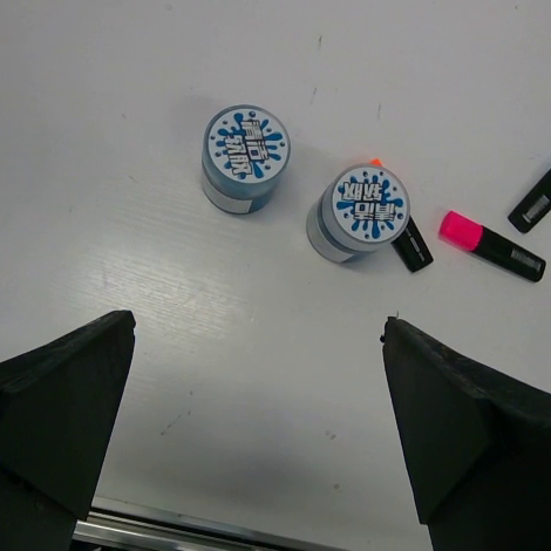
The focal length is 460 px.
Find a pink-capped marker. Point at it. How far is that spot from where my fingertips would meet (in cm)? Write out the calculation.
Where the fingertips would meet: pixel (255, 325), depth ≈ 14.9 cm
Pink-capped marker: pixel (468, 235), depth ≈ 40.9 cm
Forward = object depth - fingertip depth = 40.9 - 14.9 = 26.0 cm
Right of the fingertips ≈ 17.9 cm
Down from the fingertips ≈ -5.1 cm
Total distance = √(forward² + right² + down²) = √(26.0² + 17.9² + (-5.1)²) = 32.0 cm
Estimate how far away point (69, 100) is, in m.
0.387
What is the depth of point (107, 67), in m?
0.397
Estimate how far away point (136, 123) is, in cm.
39.3
